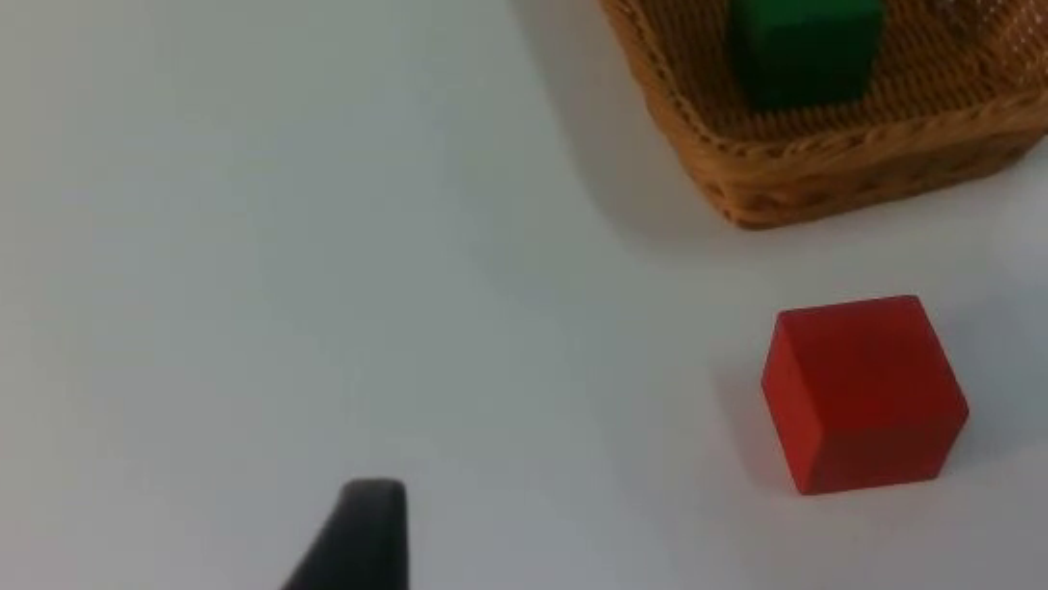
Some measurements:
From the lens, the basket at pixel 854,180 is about 47.8 cm away.
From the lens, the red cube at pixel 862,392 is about 39.6 cm away.
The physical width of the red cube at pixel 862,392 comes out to 6.6 cm.
